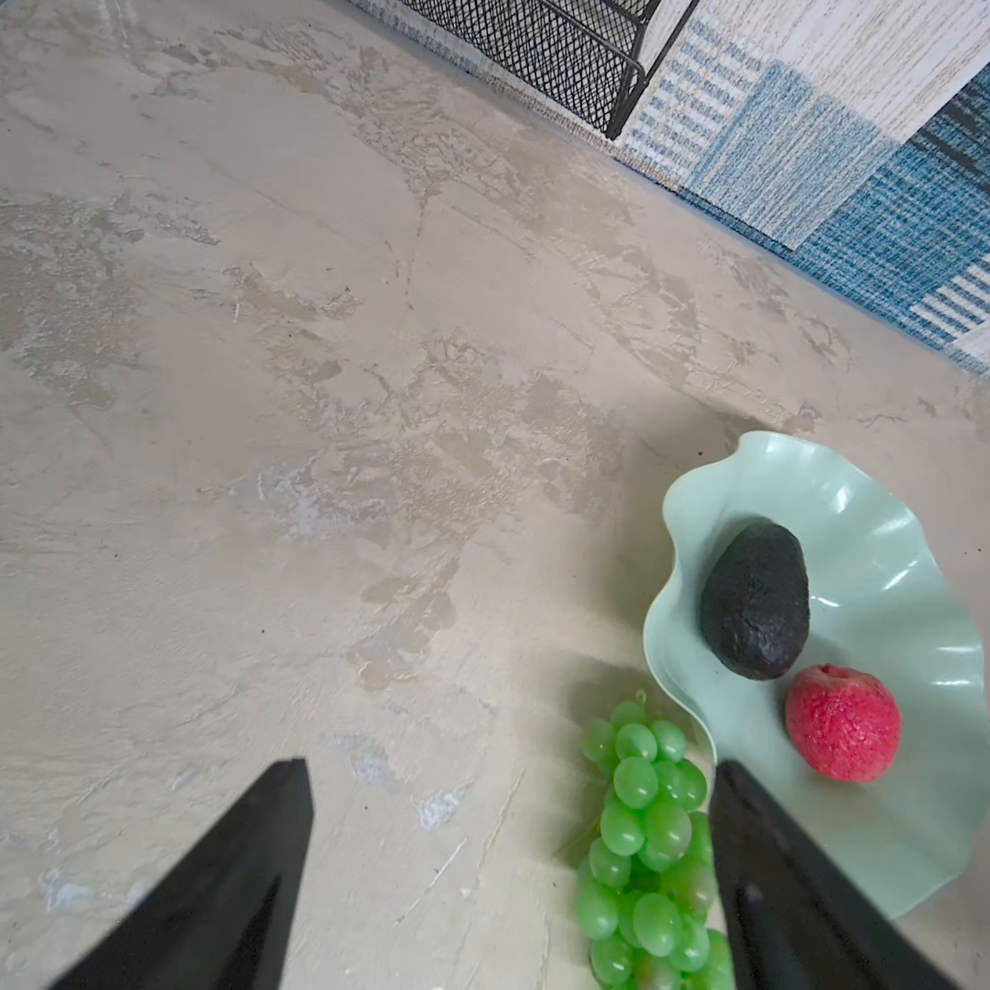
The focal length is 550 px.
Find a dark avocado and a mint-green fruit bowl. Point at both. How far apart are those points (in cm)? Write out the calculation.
Dark avocado: at (759, 592), depth ≈ 30.4 cm
Mint-green fruit bowl: at (896, 830), depth ≈ 29.4 cm
Gap in the image plane ≈ 13.5 cm
Depth gap = 30.4 - 29.4 = 1.0 cm
Distance = √(gap in the image plane² + depth gap²) = √(13.5² + 1.0²) = 13.5 cm
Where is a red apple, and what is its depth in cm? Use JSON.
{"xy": [841, 713], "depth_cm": 29.9}
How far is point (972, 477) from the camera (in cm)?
50.7
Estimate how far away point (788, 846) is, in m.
0.072
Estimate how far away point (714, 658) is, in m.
0.334
